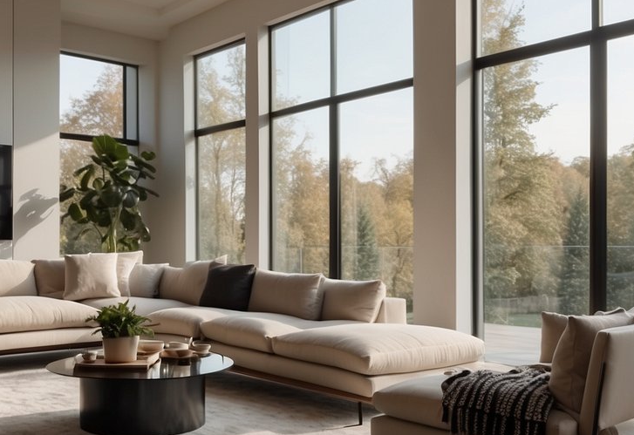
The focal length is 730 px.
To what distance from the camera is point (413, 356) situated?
13.7 ft

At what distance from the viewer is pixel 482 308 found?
604 cm

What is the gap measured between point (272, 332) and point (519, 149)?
2565 millimetres

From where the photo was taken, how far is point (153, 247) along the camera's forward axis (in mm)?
9544

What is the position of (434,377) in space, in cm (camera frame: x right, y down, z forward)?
(50, 68, 318)

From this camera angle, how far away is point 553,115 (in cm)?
566

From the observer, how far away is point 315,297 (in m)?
5.39

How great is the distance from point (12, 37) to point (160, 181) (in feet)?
8.75

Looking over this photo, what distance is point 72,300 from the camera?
6256 millimetres

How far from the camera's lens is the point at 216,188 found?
8.89 m

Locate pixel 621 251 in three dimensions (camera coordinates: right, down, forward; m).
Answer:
(2.06, 0.23, 5.18)

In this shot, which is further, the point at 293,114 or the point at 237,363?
the point at 293,114

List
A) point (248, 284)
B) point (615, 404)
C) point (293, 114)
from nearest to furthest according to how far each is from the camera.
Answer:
point (615, 404)
point (248, 284)
point (293, 114)

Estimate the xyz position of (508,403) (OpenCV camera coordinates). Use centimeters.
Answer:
(66, 65, 261)

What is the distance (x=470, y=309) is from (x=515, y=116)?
5.22 feet

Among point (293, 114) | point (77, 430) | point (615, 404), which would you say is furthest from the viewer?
point (293, 114)

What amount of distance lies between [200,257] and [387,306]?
4.36 meters

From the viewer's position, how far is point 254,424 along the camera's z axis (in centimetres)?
396

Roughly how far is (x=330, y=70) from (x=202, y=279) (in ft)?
8.48

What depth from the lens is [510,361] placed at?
5.83 meters

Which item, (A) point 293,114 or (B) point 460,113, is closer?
(B) point 460,113

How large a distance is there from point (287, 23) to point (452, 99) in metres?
2.65

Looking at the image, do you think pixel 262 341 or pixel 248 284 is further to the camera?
pixel 248 284
